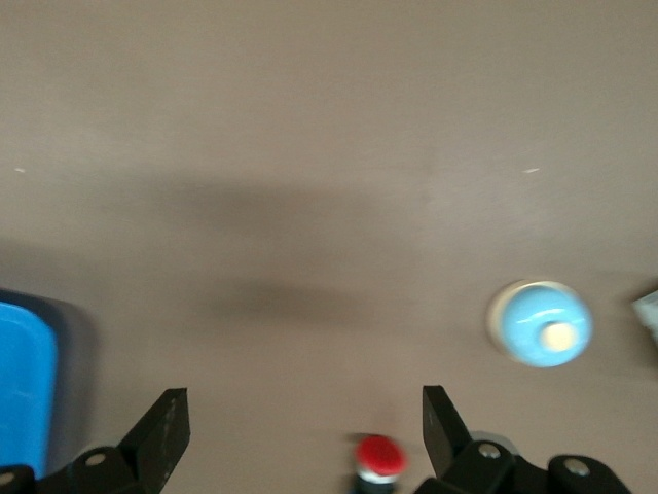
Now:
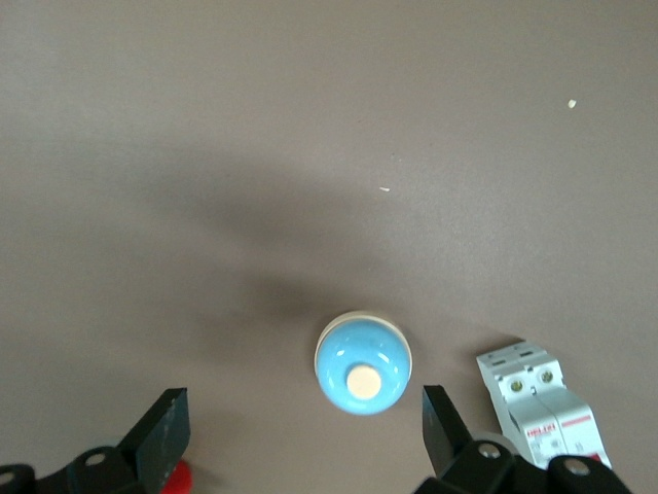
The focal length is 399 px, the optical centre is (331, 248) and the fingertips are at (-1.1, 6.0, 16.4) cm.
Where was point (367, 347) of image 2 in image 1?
[550, 308]
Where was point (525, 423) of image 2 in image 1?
out of view
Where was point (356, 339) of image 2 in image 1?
[536, 303]
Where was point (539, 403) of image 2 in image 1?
out of view
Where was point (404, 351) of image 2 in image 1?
[581, 306]
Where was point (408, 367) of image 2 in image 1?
[589, 319]
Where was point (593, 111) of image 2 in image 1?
out of view
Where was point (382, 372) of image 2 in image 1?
[570, 326]
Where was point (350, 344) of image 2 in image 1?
[533, 308]
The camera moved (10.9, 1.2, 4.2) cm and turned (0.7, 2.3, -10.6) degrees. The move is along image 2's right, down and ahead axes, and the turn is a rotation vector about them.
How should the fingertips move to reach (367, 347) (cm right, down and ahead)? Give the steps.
Match in image 1: (550, 308)
Lens distortion: small
With the camera's turn undone = (550, 308) rotated by (-0.7, -2.3, 10.6) degrees = (515, 349)
Shift in x = 515 - 367 = 148 px
Pixels from centre = 515 - 331 = 184 px
Depth = (focal length × move right - pixels from centre × move ahead) / shift = (399 × 10.9 - 184 × 4.2) / 148 = (4349.1 - 772.8) / 148 = 3576.3 / 148 = 24.2 cm
Right of the camera = (x - centre x) × depth / focal length = (367 - 331) × 24.2 / 399 = 2.2 cm
Down from the camera = (y - centre y) × depth / focal length = (347 - 248) × 24.2 / 399 = 6.0 cm
From the fingertips = (right, down, depth) - fingertips = (2.2, 6.0, 24.2) - (-1.1, 6.0, 16.4) = (3.3, 0.0, 7.8) cm
Would closing now pinch that exact spot? no
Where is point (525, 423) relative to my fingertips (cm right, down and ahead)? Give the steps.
Match in image 1: out of view, so can't triangulate
Depth ≈ 20.7 cm
Right of the camera ≈ 10.2 cm
Down from the camera ≈ 9.2 cm
From the fingertips = (right, down, depth) - fingertips = (10.2, 9.2, 20.7) - (-1.1, 6.0, 16.4) = (11.3, 3.2, 4.3) cm
Would closing now pinch that exact spot? no
